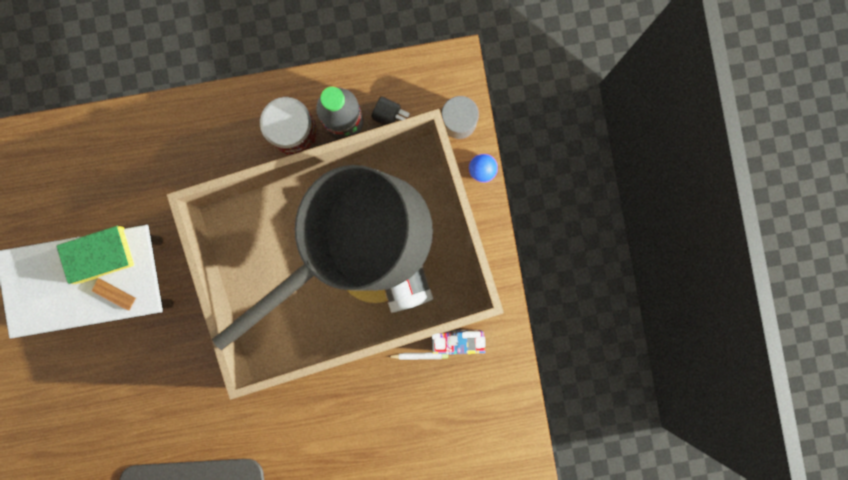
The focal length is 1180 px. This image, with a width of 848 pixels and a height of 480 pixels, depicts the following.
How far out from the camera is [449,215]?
5.965 feet

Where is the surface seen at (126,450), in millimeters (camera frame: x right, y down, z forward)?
(-457, 323, 1809)

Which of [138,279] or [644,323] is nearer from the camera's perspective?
[138,279]

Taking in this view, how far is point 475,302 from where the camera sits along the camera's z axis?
5.948ft

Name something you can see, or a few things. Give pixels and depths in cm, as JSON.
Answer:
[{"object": "bottle", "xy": [339, 113], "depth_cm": 164.2}, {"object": "sponge", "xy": [95, 255], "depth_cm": 162.4}]

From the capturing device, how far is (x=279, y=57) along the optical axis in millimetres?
2676

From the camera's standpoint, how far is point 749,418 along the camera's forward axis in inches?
72.89

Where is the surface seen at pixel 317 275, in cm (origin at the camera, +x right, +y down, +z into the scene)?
(-14.6, 4.9, 161.0)

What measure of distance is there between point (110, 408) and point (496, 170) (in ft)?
2.283

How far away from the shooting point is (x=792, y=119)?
2.668m

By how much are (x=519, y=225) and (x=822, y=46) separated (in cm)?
80.0

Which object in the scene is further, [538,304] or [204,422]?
[538,304]

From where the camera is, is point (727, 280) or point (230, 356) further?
point (727, 280)

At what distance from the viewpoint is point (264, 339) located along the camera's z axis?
181.2cm

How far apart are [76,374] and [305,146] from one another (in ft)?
1.639

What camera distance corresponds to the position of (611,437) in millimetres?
2643

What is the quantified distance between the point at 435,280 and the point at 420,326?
0.244 feet

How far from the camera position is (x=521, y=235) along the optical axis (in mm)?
2660
